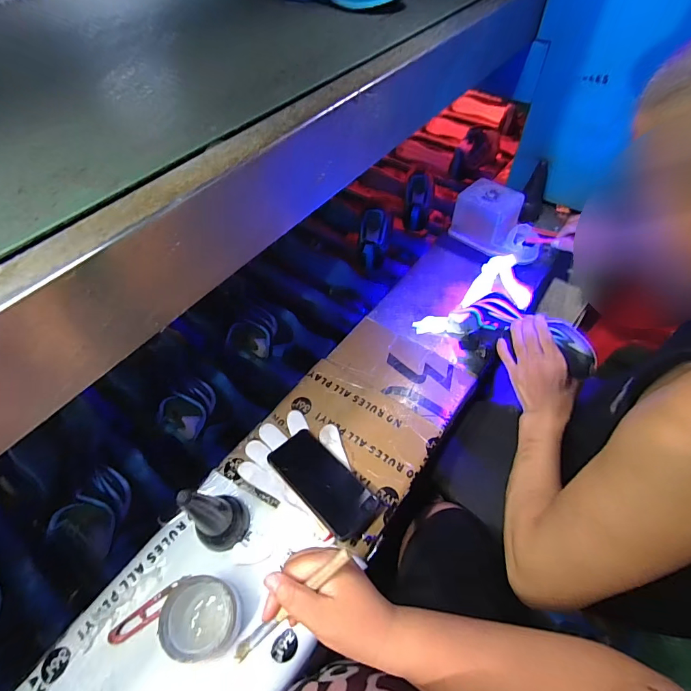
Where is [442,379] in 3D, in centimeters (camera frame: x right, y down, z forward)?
(17.3, 6.0, 69.2)

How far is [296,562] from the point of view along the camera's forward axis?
360 millimetres

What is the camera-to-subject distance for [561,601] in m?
0.400

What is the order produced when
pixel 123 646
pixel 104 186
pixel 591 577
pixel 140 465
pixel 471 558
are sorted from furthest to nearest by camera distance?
pixel 140 465 > pixel 471 558 > pixel 123 646 > pixel 591 577 > pixel 104 186

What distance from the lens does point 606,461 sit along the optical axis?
0.383m

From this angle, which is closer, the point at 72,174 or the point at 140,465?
the point at 72,174

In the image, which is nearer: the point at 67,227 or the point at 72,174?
the point at 67,227

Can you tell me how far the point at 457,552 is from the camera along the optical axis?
0.576 meters

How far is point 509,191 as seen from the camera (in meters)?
0.851

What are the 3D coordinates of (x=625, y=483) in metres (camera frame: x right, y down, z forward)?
(0.259, 0.127, 0.360)

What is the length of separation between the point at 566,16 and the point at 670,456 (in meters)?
0.828

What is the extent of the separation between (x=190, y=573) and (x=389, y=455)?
315 mm

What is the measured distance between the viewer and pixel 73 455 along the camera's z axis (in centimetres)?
63.0

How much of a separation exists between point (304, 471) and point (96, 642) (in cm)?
31.4

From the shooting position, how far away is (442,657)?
0.327m

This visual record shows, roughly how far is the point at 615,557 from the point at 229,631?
1.340ft

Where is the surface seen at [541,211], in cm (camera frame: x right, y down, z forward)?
(49.7, -33.9, 98.6)

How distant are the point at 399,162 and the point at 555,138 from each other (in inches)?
20.48

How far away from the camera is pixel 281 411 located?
658mm

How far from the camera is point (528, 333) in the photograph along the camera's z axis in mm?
611

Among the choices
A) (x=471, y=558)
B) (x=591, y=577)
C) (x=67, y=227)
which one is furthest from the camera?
(x=471, y=558)

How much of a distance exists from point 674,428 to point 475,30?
58.2 centimetres

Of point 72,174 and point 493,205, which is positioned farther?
point 493,205
